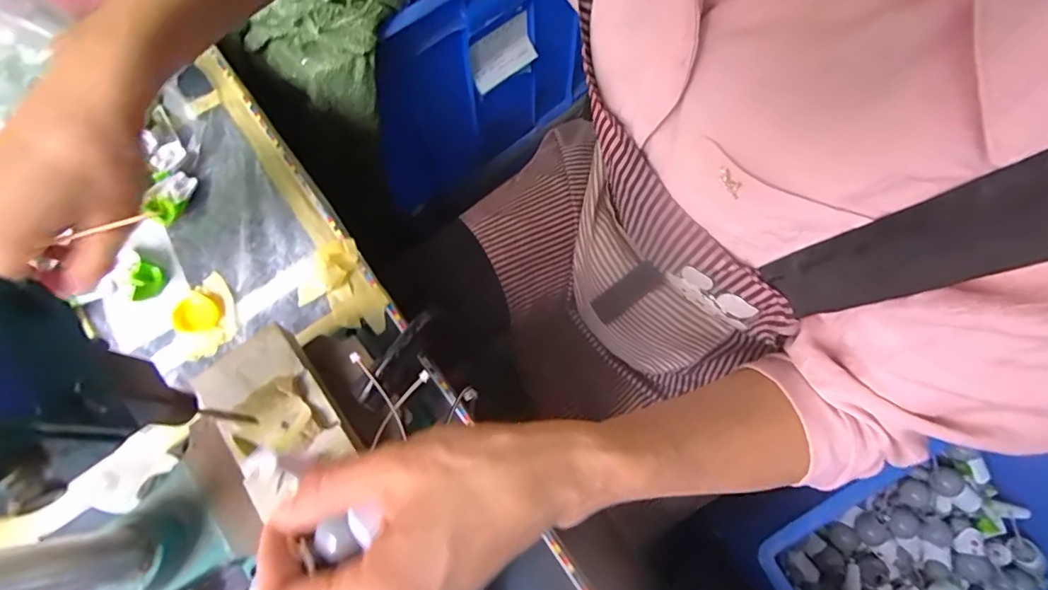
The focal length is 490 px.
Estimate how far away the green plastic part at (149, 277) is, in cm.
36.2
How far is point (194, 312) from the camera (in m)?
0.354
